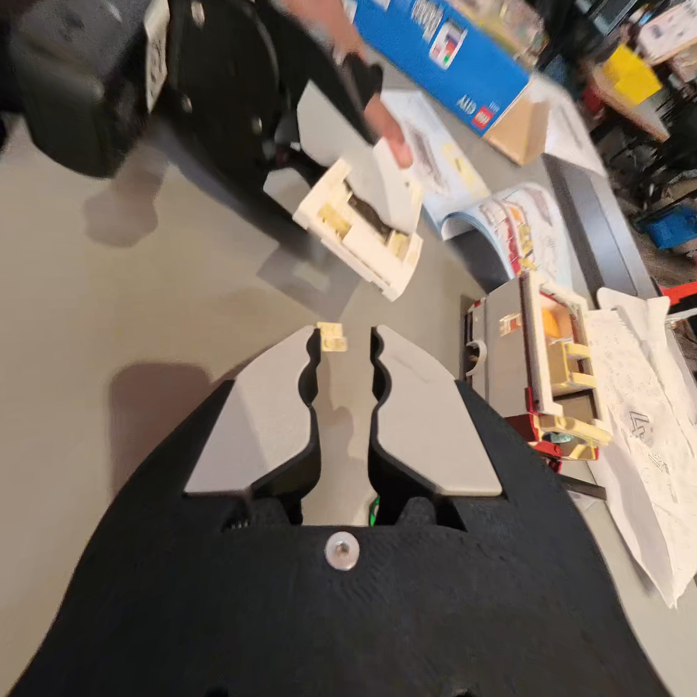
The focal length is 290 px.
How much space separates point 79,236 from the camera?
17.2 centimetres

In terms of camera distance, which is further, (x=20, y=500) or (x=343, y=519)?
(x=343, y=519)

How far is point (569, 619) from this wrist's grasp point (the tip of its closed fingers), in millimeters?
117

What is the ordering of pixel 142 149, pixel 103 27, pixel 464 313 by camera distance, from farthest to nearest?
pixel 464 313 > pixel 142 149 > pixel 103 27

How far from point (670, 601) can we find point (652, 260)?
153.24 inches

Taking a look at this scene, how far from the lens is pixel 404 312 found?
0.25 meters

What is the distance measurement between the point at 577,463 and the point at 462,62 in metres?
0.47

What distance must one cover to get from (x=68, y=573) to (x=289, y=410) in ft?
0.46

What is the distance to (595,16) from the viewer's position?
134.1cm

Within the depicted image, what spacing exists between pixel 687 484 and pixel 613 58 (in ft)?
8.39

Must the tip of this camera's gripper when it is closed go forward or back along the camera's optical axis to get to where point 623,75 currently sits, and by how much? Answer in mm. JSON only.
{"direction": "forward", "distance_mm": 1526}

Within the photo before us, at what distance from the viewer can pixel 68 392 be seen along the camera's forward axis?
0.15m

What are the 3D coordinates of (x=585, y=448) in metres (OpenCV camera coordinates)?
(0.162, 0.068, 0.200)

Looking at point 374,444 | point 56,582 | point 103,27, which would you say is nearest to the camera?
point 374,444

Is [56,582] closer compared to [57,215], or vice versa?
[56,582]

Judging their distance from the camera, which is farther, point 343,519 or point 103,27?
point 343,519

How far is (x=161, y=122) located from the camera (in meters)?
0.22

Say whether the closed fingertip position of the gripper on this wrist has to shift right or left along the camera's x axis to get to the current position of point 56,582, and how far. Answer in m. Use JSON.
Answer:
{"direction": "left", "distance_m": 0.124}

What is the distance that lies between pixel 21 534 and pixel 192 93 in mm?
224

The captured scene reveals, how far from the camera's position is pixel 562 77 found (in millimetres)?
1793

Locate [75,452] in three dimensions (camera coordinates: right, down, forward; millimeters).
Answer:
(-131, 50, 141)

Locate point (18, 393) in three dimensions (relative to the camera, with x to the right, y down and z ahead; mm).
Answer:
(-158, 22, 140)

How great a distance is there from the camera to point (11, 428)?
13.5cm

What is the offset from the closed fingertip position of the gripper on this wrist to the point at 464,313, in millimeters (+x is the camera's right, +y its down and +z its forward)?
(113, -25, 137)

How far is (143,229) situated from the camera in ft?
0.62

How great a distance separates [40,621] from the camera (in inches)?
4.70

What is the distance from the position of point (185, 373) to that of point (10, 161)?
162mm
